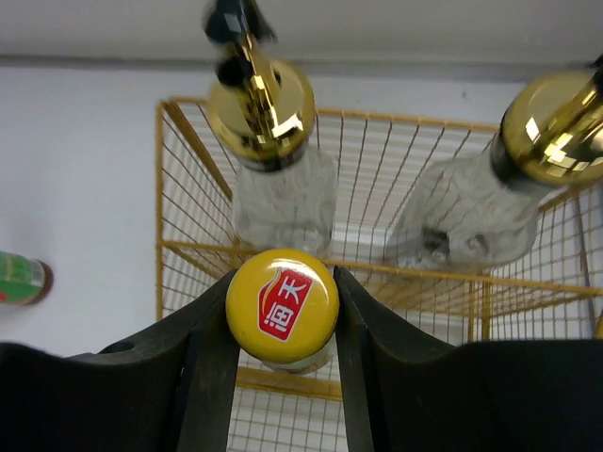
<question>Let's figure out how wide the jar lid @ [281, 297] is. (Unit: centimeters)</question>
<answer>3.2 centimeters</answer>
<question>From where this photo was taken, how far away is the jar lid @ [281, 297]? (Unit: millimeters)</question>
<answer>104 millimeters</answer>
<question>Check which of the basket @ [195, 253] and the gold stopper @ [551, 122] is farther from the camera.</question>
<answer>the basket</answer>
